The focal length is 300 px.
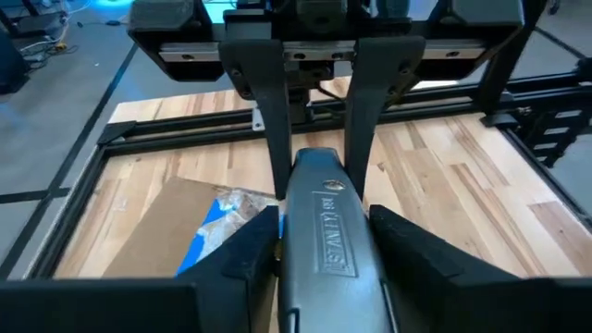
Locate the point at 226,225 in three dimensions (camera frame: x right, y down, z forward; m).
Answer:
(-0.063, 0.049, 0.264)

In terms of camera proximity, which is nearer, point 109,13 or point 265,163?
point 265,163

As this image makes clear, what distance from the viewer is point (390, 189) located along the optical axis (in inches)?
18.39

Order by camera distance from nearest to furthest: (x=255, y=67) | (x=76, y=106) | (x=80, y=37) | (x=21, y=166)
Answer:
1. (x=255, y=67)
2. (x=21, y=166)
3. (x=76, y=106)
4. (x=80, y=37)

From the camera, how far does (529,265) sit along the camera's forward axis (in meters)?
0.368

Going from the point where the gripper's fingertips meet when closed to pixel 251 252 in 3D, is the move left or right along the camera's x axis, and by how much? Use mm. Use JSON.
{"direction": "left", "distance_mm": 21}

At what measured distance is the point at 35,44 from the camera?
3253mm

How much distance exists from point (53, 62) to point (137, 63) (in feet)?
3.140

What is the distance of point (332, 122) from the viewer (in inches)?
22.33

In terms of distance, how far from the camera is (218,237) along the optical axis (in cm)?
25.5

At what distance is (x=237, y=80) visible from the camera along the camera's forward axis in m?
0.157

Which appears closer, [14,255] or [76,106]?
[14,255]

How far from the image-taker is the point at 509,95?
56.1 cm

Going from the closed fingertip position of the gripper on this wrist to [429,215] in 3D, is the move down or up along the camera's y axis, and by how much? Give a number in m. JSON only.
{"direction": "down", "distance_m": 0.047}

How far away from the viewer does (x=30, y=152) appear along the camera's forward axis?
2048 mm

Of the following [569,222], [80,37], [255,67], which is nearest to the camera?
[255,67]

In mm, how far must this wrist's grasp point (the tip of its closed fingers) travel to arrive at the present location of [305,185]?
15

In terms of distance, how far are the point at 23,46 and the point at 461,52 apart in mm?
4523

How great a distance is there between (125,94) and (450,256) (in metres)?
2.908

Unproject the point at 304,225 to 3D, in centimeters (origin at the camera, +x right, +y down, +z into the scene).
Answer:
(0.2, 1.6, 8.9)

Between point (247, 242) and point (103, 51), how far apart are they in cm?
387.4

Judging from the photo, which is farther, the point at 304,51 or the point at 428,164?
the point at 428,164

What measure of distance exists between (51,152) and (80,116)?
1.361ft

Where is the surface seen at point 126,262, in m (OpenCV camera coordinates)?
(-0.143, 0.077, 0.248)

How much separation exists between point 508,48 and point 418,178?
25.9 cm

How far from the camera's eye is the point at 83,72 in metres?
2.818

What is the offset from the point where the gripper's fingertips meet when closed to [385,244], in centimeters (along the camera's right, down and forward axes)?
(1.5, 0.2, -2.5)
